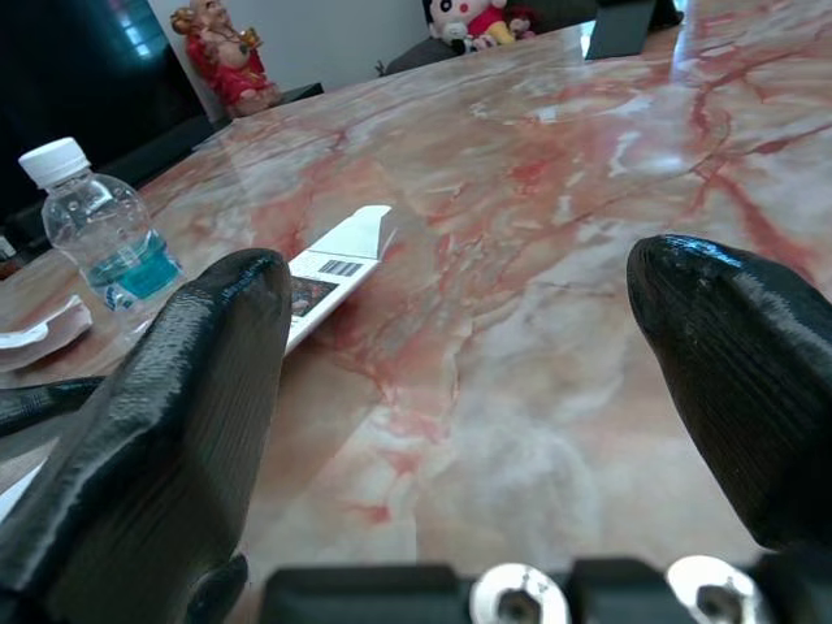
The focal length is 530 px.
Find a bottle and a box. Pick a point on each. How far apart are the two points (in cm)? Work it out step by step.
Bottle: pixel (105, 234), depth ~ 30.3 cm
Box: pixel (332, 267), depth ~ 28.7 cm
Difference across the image ~ 13.3 cm
Depth difference = 30.3 - 28.7 = 1.6 cm
Straight-line distance = sqrt(difference across the image**2 + depth difference**2) = sqrt(13.3**2 + 1.6**2) = 13.4 cm
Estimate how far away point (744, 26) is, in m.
0.535
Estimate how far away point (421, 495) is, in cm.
19.5
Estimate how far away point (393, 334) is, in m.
0.283
